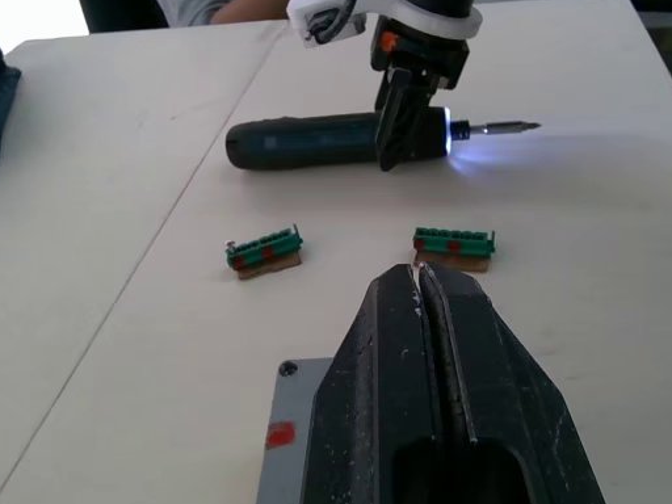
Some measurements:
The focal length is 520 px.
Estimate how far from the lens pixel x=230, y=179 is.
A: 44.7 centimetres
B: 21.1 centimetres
A

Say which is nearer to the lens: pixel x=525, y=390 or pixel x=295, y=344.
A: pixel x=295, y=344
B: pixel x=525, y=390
B

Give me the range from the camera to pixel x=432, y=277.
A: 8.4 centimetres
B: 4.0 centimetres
A

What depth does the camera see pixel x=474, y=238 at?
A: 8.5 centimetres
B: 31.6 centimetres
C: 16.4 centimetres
B

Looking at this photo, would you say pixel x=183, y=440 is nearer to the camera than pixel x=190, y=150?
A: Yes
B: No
A

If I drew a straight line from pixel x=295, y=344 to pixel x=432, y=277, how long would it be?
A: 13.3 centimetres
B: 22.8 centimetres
B

